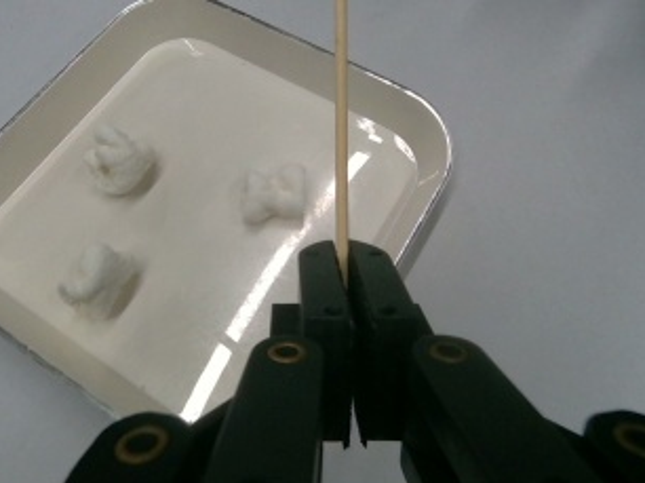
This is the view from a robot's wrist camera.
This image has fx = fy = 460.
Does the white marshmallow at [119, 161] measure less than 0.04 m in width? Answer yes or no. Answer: Yes.
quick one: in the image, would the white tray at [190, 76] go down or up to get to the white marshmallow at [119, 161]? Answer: Down.
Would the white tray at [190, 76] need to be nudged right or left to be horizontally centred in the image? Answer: Right.
